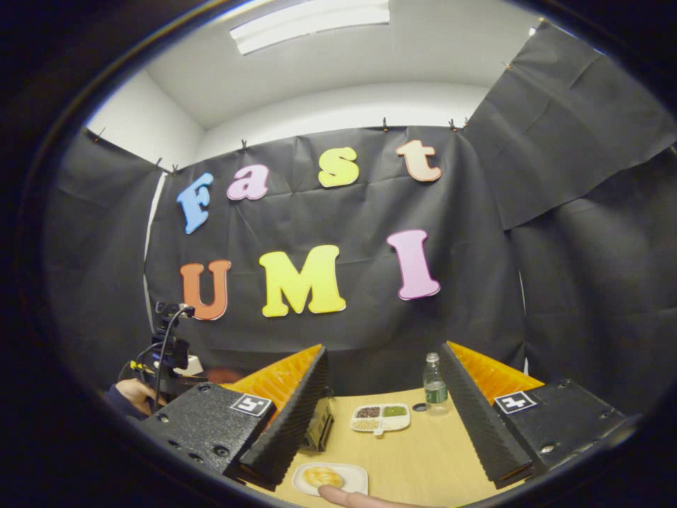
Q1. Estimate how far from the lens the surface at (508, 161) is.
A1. 67.0 centimetres

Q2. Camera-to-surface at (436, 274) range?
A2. 81.7 centimetres

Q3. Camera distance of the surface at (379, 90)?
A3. 129.5 centimetres

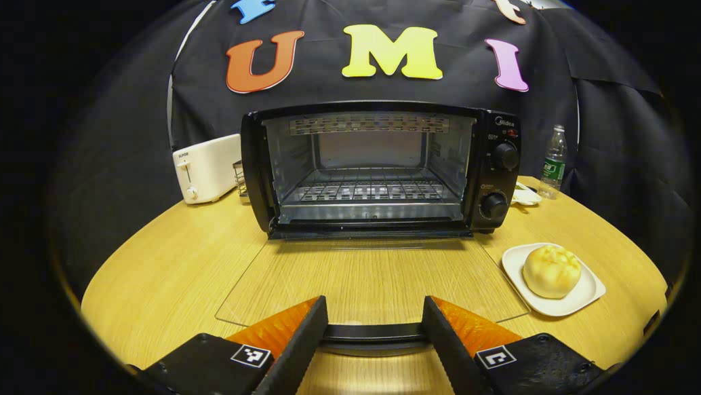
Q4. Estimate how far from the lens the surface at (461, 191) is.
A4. 24.5 centimetres

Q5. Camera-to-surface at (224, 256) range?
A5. 25.0 centimetres

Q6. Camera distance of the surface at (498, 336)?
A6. 6.6 centimetres

